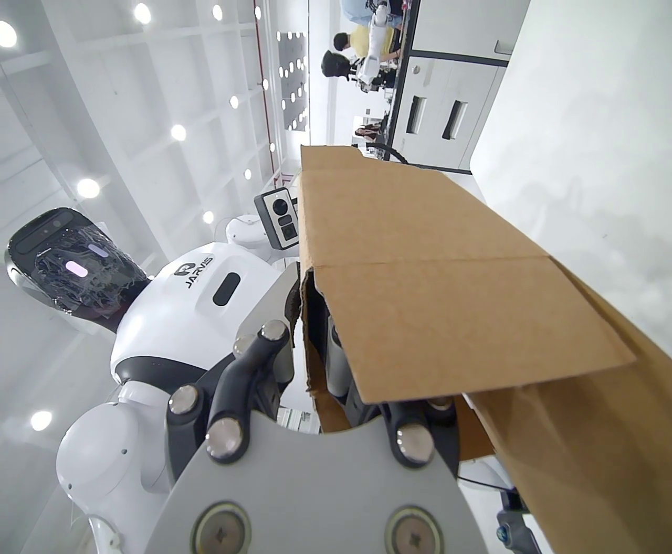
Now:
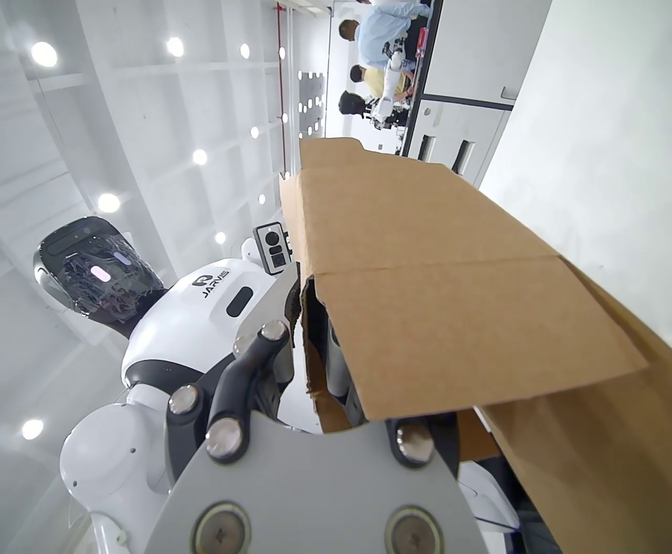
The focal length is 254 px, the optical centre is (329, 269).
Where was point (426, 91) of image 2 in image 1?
[415, 47]
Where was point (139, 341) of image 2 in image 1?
[125, 336]
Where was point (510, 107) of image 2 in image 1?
[505, 63]
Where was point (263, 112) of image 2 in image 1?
[242, 79]
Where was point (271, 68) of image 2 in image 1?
[247, 30]
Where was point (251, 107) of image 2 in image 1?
[229, 74]
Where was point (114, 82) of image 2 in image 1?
[79, 57]
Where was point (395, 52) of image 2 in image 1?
[379, 6]
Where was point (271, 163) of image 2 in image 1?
[255, 135]
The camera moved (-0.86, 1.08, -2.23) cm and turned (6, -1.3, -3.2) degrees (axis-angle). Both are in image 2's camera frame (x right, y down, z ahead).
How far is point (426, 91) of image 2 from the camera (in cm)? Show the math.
Match in image 1: (415, 47)
Lens distortion: too large to triangulate
Depth by eye ≈ 80.6 cm
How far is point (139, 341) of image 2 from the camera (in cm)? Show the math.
Match in image 1: (125, 336)
Lens distortion: too large to triangulate
Depth by eye ≈ 40.3 cm
